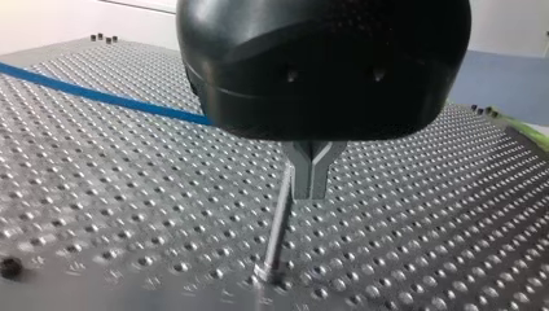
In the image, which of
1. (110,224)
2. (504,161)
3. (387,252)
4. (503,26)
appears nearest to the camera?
(110,224)

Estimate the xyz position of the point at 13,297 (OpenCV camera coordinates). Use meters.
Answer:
(-0.122, 0.062, 0.181)

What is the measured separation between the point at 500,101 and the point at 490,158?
2.104ft

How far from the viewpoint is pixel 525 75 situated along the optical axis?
112.1 centimetres

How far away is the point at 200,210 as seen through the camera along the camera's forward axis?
0.27m

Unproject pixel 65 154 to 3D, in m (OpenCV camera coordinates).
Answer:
(-0.168, -0.007, 0.314)

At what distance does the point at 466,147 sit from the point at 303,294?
0.41 meters

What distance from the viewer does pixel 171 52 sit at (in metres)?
0.77

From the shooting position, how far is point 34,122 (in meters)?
0.36

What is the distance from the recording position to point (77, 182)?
28.0 centimetres

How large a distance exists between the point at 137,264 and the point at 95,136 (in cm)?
18.2

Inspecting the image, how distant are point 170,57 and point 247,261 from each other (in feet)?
1.91

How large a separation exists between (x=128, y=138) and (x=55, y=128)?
63 millimetres

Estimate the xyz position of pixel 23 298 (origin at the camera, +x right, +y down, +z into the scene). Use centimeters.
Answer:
(-11.7, 6.2, 18.2)

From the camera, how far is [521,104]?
1.03 meters

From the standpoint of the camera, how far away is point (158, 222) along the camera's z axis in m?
0.25

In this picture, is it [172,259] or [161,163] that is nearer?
[172,259]

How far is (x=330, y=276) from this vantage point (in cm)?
23.4

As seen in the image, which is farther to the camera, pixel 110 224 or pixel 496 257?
pixel 496 257

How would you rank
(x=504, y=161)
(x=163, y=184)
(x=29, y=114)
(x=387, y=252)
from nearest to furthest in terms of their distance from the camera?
1. (x=387, y=252)
2. (x=163, y=184)
3. (x=29, y=114)
4. (x=504, y=161)

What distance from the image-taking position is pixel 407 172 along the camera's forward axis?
1.329 feet

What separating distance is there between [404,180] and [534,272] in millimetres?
137

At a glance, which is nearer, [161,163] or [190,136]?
[161,163]
